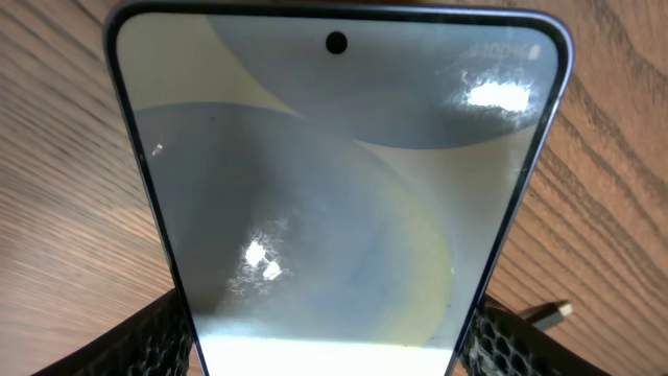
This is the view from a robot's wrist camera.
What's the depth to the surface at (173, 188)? The depth is 69 mm.
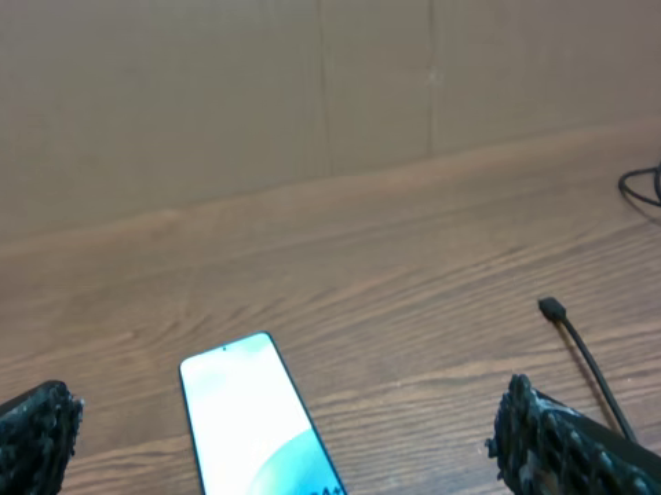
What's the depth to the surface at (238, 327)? The depth is 382 mm.
